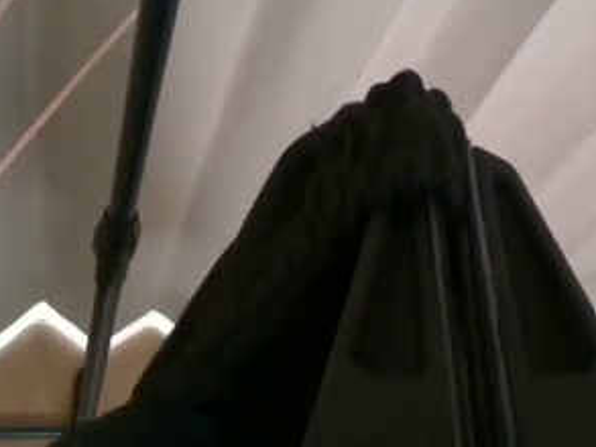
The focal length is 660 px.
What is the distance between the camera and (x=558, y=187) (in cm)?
96.7

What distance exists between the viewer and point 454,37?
0.72m

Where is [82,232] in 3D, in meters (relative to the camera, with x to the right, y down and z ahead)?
(-0.319, 0.013, 1.054)

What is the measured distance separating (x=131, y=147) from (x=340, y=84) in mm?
382

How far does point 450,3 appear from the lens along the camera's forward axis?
681 millimetres

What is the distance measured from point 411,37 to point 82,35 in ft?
1.14

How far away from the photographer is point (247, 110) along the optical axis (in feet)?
2.77

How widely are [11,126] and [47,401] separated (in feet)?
2.07

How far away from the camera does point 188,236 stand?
3.685 feet

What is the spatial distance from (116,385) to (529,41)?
99.6cm

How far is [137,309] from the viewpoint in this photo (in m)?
1.33

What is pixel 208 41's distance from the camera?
29.14 inches

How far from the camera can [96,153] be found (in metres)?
0.88

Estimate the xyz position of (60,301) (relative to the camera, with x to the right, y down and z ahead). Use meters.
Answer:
(-0.433, 0.144, 1.304)

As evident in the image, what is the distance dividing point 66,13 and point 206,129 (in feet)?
0.79

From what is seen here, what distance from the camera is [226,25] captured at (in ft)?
2.38

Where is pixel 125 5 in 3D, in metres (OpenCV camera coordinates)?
(-0.166, -0.215, 0.667)

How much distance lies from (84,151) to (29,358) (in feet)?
1.96
